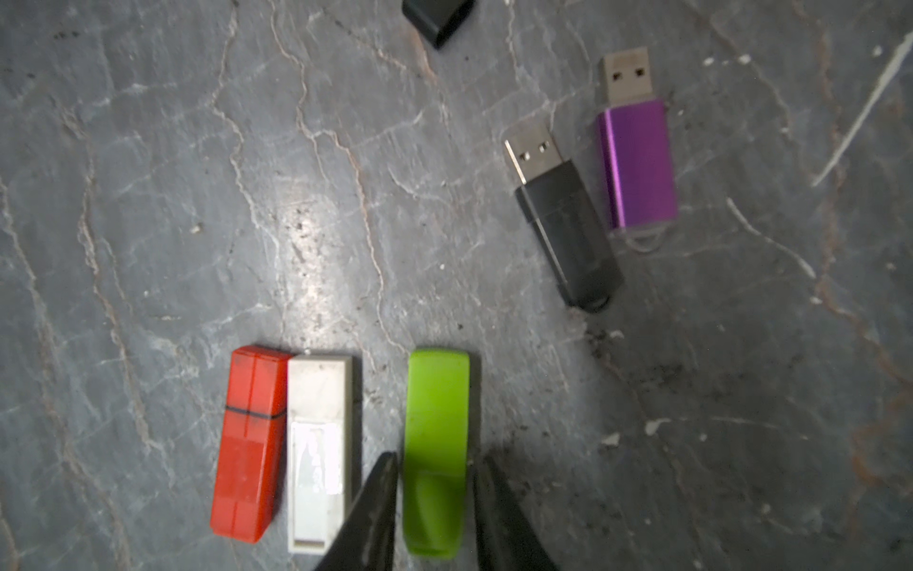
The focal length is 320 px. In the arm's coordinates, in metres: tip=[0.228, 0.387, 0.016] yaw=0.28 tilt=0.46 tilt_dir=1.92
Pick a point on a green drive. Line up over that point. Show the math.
Green drive: pixel (436, 395)
Spot straight below the gripper: (441, 468)
Error right in the picture ≈ -0.001 m
Error up in the picture ≈ 0.022 m
Picture right, in the arm's axes = (cos(yaw), sin(yaw)) = (cos(0.28), sin(0.28)) = (0.961, 0.276)
Picture up, in the arm's axes = (-sin(yaw), cos(yaw)) = (-0.276, 0.961)
Move = error right × picture right + error up × picture up = -0.001 × (0.961, 0.276) + 0.022 × (-0.276, 0.961) = (-0.007, 0.021) m
New position = tip + move = (0.228, 0.387) + (-0.007, 0.021) = (0.221, 0.408) m
Length of the move = √((-0.007)² + 0.021²) = 0.022 m
Lined up before moving (within 0.02 m)? 0.022 ≥ 0.02, so no
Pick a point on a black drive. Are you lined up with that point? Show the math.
Black drive: pixel (568, 232)
Spot straight below the gripper: (441, 468)
Error right in the picture ≈ 0.035 m
Error up in the picture ≈ 0.065 m
Picture right, in the arm's axes = (cos(yaw), sin(yaw)) = (cos(0.28), sin(0.28)) = (0.961, 0.276)
Picture up, in the arm's axes = (-sin(yaw), cos(yaw)) = (-0.276, 0.961)
Move = error right × picture right + error up × picture up = 0.035 × (0.961, 0.276) + 0.065 × (-0.276, 0.961) = (0.016, 0.072) m
New position = tip + move = (0.228, 0.387) + (0.016, 0.072) = (0.244, 0.459) m
Length of the move = √(0.016² + 0.072²) = 0.074 m
Lined up (within 0.02 m)? 0.074 ≥ 0.02, so no
